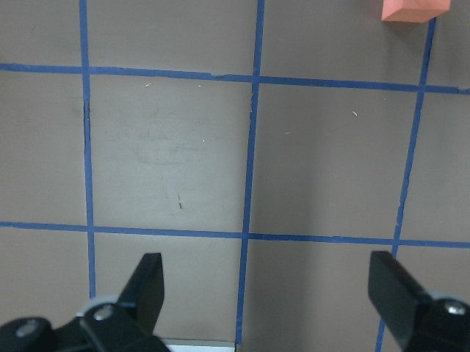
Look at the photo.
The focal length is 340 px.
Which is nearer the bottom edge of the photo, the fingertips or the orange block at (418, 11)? the fingertips
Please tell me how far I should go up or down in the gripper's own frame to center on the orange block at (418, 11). up by 0.182 metres
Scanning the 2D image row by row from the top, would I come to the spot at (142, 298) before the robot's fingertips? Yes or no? no
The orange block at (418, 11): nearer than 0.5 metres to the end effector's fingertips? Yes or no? yes
